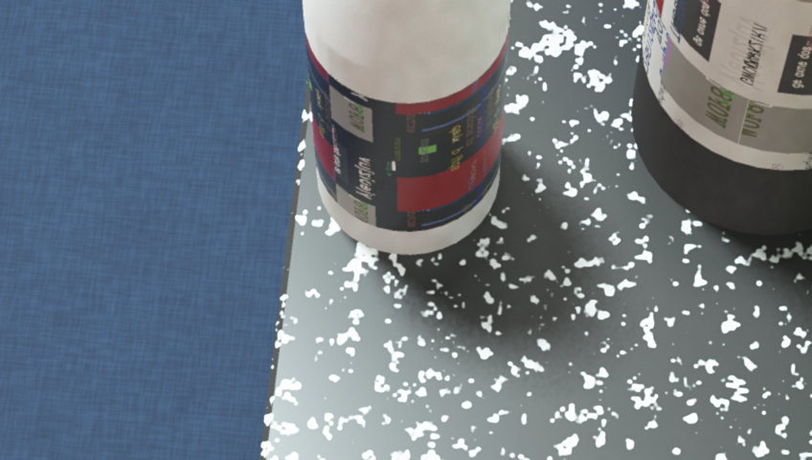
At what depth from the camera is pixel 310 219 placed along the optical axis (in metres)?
0.69

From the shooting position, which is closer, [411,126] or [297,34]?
[411,126]

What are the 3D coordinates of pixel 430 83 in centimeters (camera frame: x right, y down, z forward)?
(0.6, -3.6, 60.0)

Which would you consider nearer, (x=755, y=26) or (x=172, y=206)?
(x=755, y=26)

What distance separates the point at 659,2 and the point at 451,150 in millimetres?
67

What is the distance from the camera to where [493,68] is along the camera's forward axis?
2.021 ft

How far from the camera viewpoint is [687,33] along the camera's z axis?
62.0 centimetres

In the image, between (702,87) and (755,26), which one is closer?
(755,26)

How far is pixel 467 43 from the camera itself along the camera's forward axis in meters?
0.59

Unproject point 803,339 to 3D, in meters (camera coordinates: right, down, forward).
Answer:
(0.111, 0.031, 0.675)

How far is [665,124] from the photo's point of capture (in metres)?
0.67

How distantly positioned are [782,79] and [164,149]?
3.466ft

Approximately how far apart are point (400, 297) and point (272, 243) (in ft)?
3.04

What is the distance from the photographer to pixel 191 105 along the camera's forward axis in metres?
1.65

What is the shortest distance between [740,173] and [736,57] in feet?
0.19

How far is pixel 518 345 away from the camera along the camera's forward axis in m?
0.67

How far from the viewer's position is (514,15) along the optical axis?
72.2 cm

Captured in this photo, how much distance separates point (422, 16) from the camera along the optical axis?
584mm

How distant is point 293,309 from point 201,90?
0.99 m

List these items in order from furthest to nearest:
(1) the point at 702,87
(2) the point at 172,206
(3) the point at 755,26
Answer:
(2) the point at 172,206
(1) the point at 702,87
(3) the point at 755,26

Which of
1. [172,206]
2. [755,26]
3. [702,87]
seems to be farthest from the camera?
[172,206]

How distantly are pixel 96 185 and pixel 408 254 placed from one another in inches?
37.77

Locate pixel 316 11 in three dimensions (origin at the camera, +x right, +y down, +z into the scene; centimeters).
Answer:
(-2.2, -5.4, 59.9)
